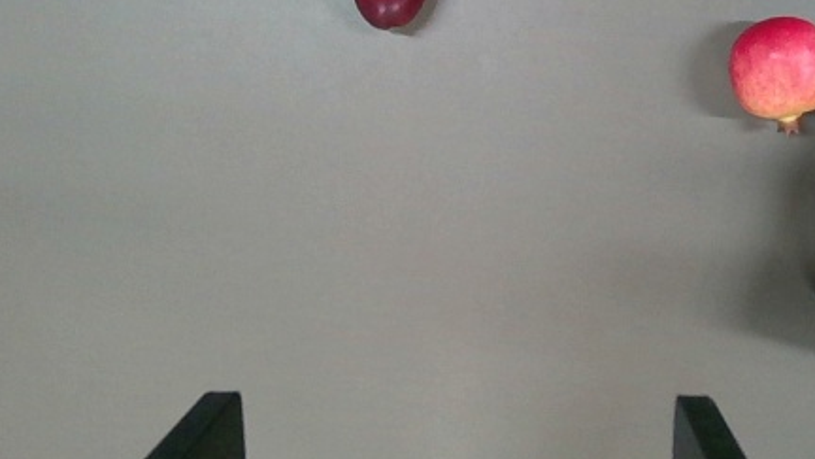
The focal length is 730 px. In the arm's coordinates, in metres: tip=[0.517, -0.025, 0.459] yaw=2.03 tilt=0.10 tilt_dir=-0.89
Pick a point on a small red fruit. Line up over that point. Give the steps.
Small red fruit: at (781, 63)
Where the gripper would land: (544, 170)
Gap right in the image ≈ 0.175 m
Gap up in the image ≈ 0.086 m
Image right, in the arm's axes = (cos(yaw), sin(yaw)) = (cos(2.03), sin(2.03)) = (-0.443, 0.896)
Image up, in the arm's axes = (-sin(yaw), cos(yaw)) = (-0.896, -0.443)
Move = gap right × image right + gap up × image up = 0.175 × (-0.443, 0.896) + 0.086 × (-0.896, -0.443) = (-0.155, 0.119) m
New position = tip + move = (0.517, -0.025) + (-0.155, 0.119) = (0.362, 0.094) m
Length of the move = √((-0.155)² + 0.119²) = 0.195 m
Lined up before moving (within 0.02 m)? 0.195 ≥ 0.02, so no
